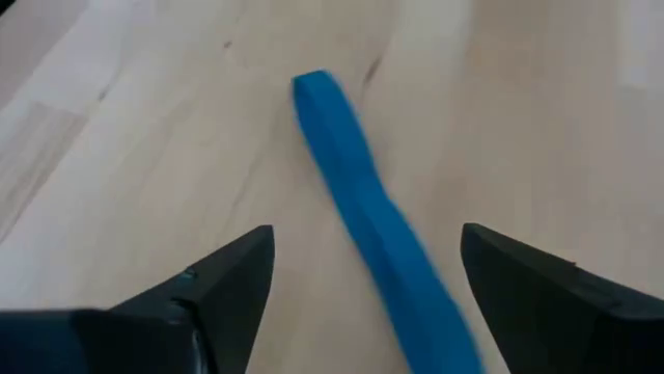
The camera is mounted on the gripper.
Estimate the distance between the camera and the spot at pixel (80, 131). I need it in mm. 176 millimeters
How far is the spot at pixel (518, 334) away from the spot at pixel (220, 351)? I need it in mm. 67 millimeters
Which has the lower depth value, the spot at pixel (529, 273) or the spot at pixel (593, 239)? the spot at pixel (529, 273)
